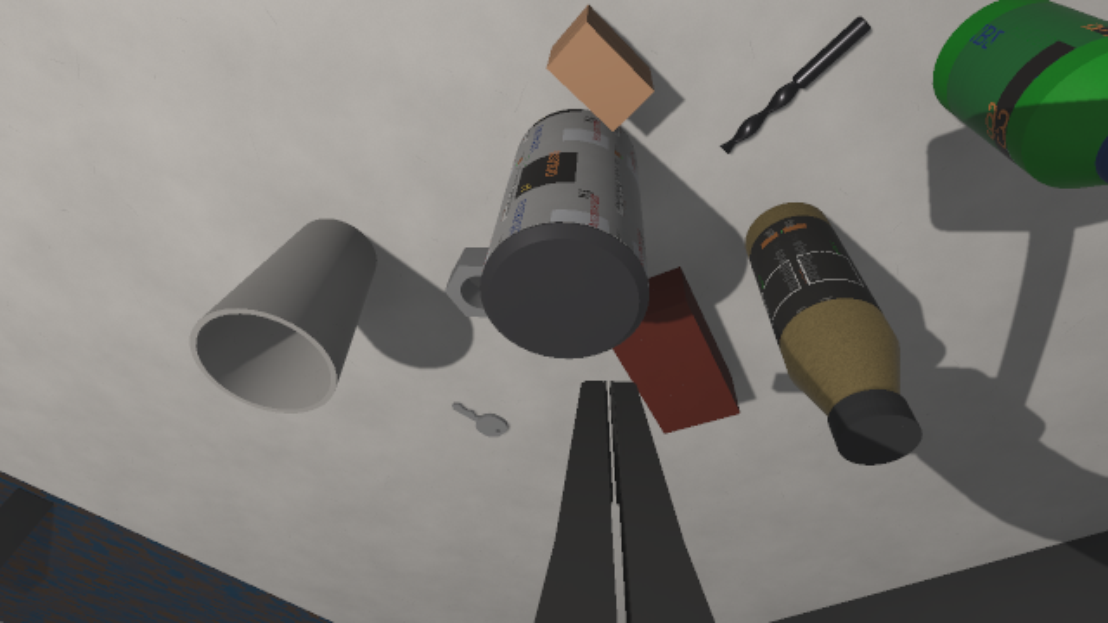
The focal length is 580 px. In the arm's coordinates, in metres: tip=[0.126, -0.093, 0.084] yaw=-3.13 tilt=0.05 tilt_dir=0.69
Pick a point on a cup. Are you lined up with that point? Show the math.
Cup: pixel (300, 298)
Going straight down, the gripper lands at: (607, 266)
Gap right in the picture ≈ -0.147 m
Gap up in the picture ≈ -0.051 m
Picture right, in the arm's axes = (cos(yaw), sin(yaw)) = (cos(-3.13), sin(-3.13)) = (-1.000, -0.012)
Picture up, in the arm's axes = (-sin(yaw), cos(yaw)) = (0.012, -1.000)
Move = gap right * picture right + gap up * picture up = -0.147 * (-1.000, -0.012) + (-0.051) * (0.012, -1.000) = (0.146, 0.053) m
Target = tip + move = (0.126, -0.093) + (0.146, 0.053) = (0.272, -0.040) m
Distance to move = sqrt(0.146^2 + 0.053^2) = 0.155 m
Lined up (within 0.02 m)? 0.155 >= 0.02, so no
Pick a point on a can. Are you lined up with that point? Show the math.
Can: pixel (568, 241)
Going straight down, the gripper lands at: (607, 266)
Gap right in the picture ≈ -0.014 m
Gap up in the picture ≈ 0.010 m
Picture right, in the arm's axes = (cos(yaw), sin(yaw)) = (cos(-3.13), sin(-3.13)) = (-1.000, -0.012)
Picture up, in the arm's axes = (-sin(yaw), cos(yaw)) = (0.012, -1.000)
Move = gap right * picture right + gap up * picture up = -0.014 * (-1.000, -0.012) + 0.010 * (0.012, -1.000) = (0.014, -0.010) m
Target = tip + move = (0.126, -0.093) + (0.014, -0.010) = (0.140, -0.103) m
Distance to move = sqrt(0.014^2 + (-0.010)^2) = 0.017 m
Lined up (within 0.02 m)? 0.017 < 0.02, so yes
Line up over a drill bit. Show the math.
Drill bit: pixel (802, 78)
Going straight down, the gripper lands at: (607, 266)
Gap right in the picture ≈ 0.090 m
Gap up in the picture ≈ 0.032 m
Picture right, in the arm's axes = (cos(yaw), sin(yaw)) = (cos(-3.13), sin(-3.13)) = (-1.000, -0.012)
Picture up, in the arm's axes = (-sin(yaw), cos(yaw)) = (0.012, -1.000)
Move = gap right * picture right + gap up * picture up = 0.090 * (-1.000, -0.012) + 0.032 * (0.012, -1.000) = (-0.090, -0.033) m
Target = tip + move = (0.126, -0.093) + (-0.090, -0.033) = (0.036, -0.126) m
Distance to move = sqrt((-0.090)^2 + (-0.033)^2) = 0.096 m
Lined up already (within 0.02 m)? 0.096 >= 0.02, so no
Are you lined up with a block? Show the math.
Block: pixel (599, 70)
Going straight down, the gripper lands at: (607, 266)
Gap right in the picture ≈ -0.005 m
Gap up in the picture ≈ 0.043 m
Picture right, in the arm's axes = (cos(yaw), sin(yaw)) = (cos(-3.13), sin(-3.13)) = (-1.000, -0.012)
Picture up, in the arm's axes = (-sin(yaw), cos(yaw)) = (0.012, -1.000)
Move = gap right * picture right + gap up * picture up = -0.005 * (-1.000, -0.012) + 0.043 * (0.012, -1.000) = (0.006, -0.043) m
Target = tip + move = (0.126, -0.093) + (0.006, -0.043) = (0.132, -0.136) m
Distance to move = sqrt(0.006^2 + (-0.043)^2) = 0.043 m
Lined up (within 0.02 m)? 0.043 >= 0.02, so no
